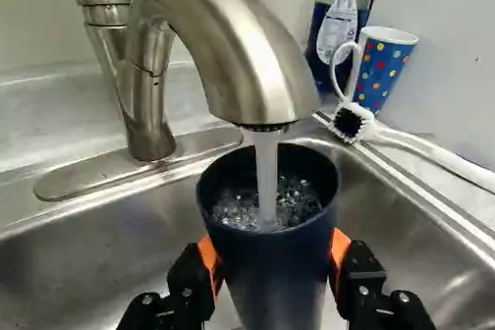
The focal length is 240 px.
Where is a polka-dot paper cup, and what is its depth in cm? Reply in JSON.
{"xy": [383, 49], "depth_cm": 34.7}
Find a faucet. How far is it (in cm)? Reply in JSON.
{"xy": [254, 72], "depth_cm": 9.6}
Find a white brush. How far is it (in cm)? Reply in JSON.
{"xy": [355, 123], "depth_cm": 37.1}
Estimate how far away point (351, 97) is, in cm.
42.1
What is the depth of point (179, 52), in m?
0.35
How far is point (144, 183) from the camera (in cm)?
29.0
